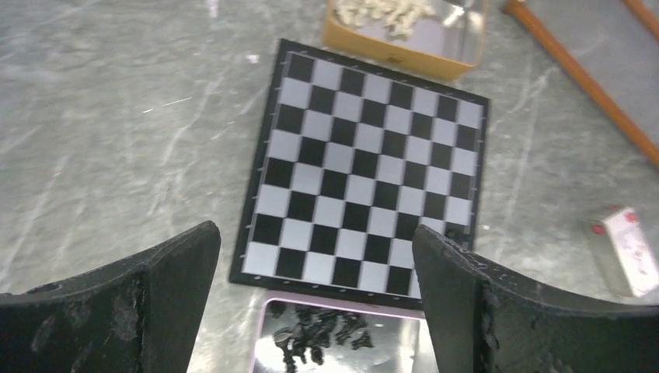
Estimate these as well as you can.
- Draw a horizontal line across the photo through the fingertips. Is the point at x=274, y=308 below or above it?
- Below.
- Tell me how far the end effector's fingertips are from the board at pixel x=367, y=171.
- ~25.3 centimeters.
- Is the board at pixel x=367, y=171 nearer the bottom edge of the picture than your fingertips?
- No.
